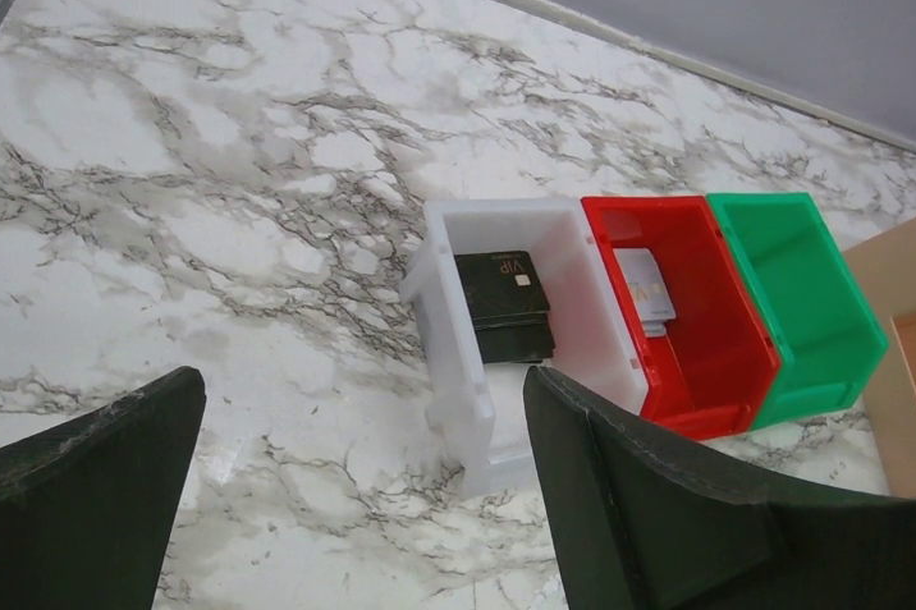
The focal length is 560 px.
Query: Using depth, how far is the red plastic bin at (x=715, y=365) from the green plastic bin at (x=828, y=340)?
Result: 12.1 centimeters
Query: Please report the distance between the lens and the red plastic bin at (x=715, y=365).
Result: 42.4 centimeters
